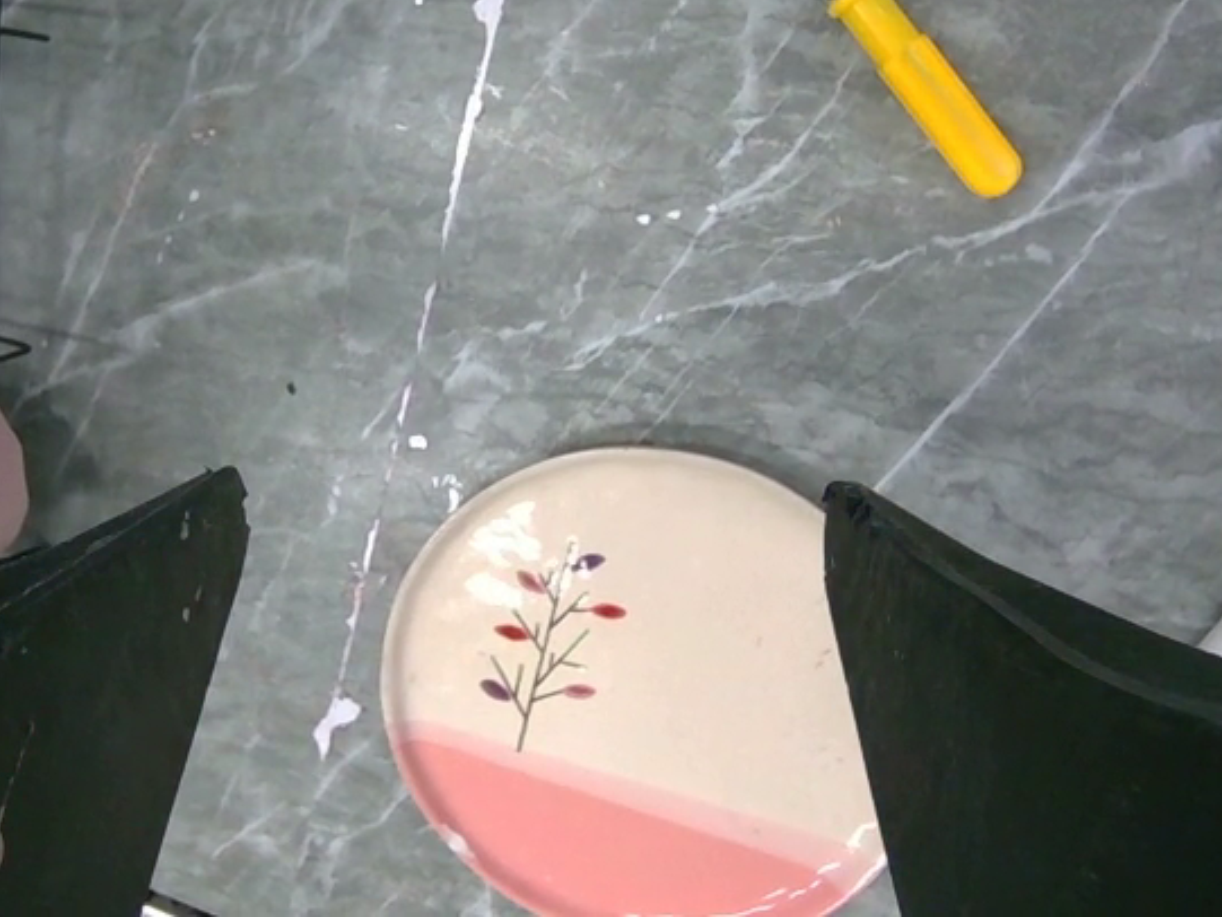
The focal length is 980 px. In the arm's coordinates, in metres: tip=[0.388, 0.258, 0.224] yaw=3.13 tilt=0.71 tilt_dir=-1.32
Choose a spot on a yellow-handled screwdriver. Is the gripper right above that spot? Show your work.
Yellow-handled screwdriver: at (922, 48)
Where the gripper would land: (679, 314)
Error right in the image ≈ 0.075 m
Error up in the image ≈ 0.087 m
Image right, in the arm's axes = (cos(yaw), sin(yaw)) = (cos(3.13), sin(3.13)) = (-1.000, 0.012)
Image up, in the arm's axes = (-sin(yaw), cos(yaw)) = (-0.012, -1.000)
Move = error right × image right + error up × image up = 0.075 × (-1.000, 0.012) + 0.087 × (-0.012, -1.000) = (-0.076, -0.086) m
Goal = tip + move = (0.388, 0.258) + (-0.076, -0.086) = (0.312, 0.172) m
Length of the move = √((-0.076)² + (-0.086)²) = 0.115 m
Lined up (within 0.02 m)? 0.115 ≥ 0.02, so no
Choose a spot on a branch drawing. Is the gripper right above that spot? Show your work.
Branch drawing: at (545, 656)
Where the gripper would land: (679, 314)
Error right in the image ≈ -0.048 m
Error up in the image ≈ -0.136 m
Image right, in the arm's axes = (cos(yaw), sin(yaw)) = (cos(3.13), sin(3.13)) = (-1.000, 0.012)
Image up, in the arm's axes = (-sin(yaw), cos(yaw)) = (-0.012, -1.000)
Move = error right × image right + error up × image up = -0.048 × (-1.000, 0.012) + (-0.136) × (-0.012, -1.000) = (0.050, 0.135) m
Goal = tip + move = (0.388, 0.258) + (0.050, 0.135) = (0.438, 0.393) m
Length of the move = √(0.050² + 0.135²) = 0.144 m
Lined up (within 0.02 m)? 0.144 ≥ 0.02, so no
